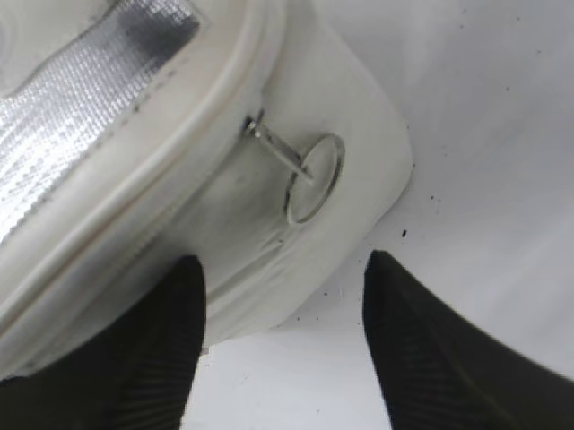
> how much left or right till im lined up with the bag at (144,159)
left 2.7 centimetres
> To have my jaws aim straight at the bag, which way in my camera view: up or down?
up
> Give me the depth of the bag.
approx. 8.5 centimetres
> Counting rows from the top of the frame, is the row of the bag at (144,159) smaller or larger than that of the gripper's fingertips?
smaller
